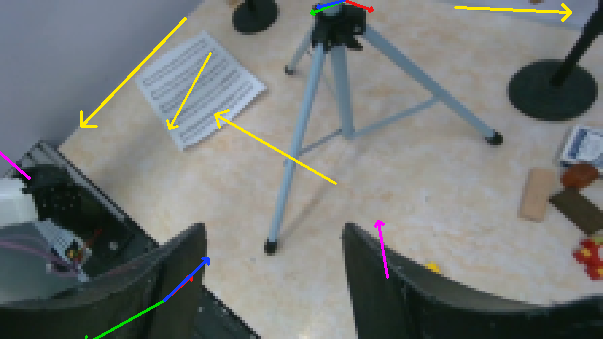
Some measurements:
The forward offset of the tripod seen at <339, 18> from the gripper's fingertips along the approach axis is 26 centimeters.
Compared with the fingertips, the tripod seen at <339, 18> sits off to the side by 6 centimeters right.
